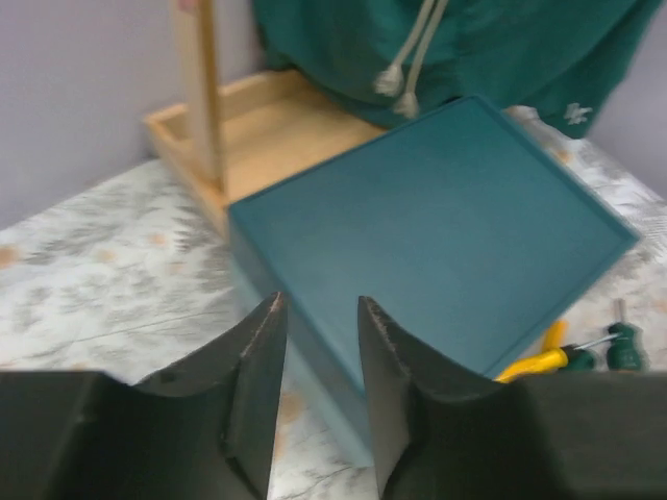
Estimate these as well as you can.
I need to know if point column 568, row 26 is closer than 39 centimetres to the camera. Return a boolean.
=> false
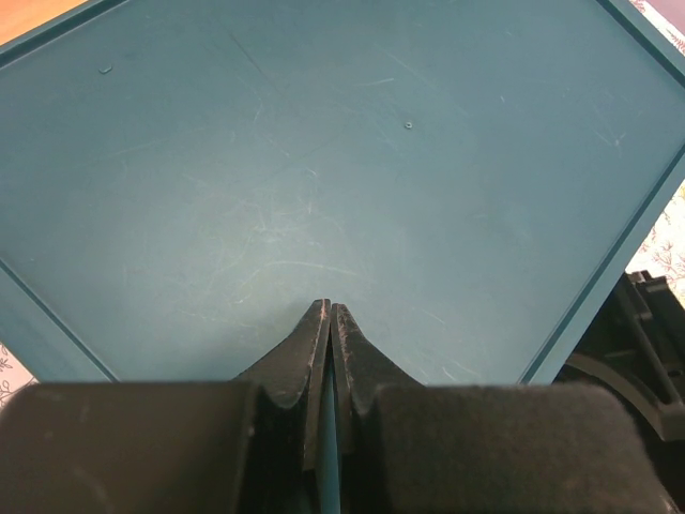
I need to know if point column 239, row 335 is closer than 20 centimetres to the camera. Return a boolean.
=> true
